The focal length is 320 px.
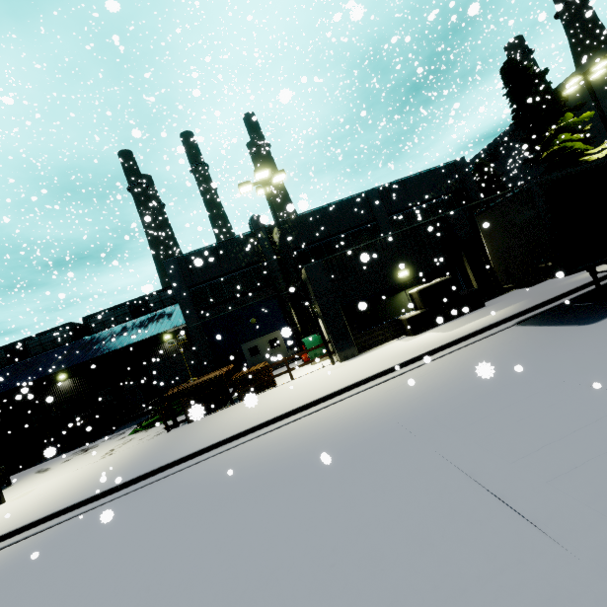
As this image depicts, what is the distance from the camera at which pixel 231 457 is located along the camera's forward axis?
30.0 ft

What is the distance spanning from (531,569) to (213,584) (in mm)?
3963

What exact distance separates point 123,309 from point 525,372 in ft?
112

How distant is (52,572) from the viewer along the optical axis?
6.59 metres

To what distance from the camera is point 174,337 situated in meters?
29.4

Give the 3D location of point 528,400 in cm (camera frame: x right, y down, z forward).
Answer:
(424, 182, 597)

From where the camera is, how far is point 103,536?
736 cm

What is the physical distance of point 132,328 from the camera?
88.6ft

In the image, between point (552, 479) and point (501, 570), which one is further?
point (552, 479)

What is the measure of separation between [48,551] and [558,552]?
10.4m

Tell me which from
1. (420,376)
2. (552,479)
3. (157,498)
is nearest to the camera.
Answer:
(552,479)

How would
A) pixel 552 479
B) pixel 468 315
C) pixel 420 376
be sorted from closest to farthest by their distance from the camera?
pixel 552 479
pixel 420 376
pixel 468 315

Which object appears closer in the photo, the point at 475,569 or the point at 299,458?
the point at 475,569

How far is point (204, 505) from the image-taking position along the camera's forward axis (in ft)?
22.6

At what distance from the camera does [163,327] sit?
80.5 ft

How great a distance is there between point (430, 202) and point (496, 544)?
25.6 metres

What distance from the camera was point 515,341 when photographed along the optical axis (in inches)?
375

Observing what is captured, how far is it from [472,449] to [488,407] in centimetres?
150

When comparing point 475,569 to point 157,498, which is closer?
point 475,569

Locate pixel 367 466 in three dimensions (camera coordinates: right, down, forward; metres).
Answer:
(1.19, 3.02, 5.91)

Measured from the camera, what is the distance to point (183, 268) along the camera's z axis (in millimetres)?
22824

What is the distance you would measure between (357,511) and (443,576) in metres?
1.65

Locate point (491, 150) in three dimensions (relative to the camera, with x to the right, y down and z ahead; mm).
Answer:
(27187, -22195, 45418)
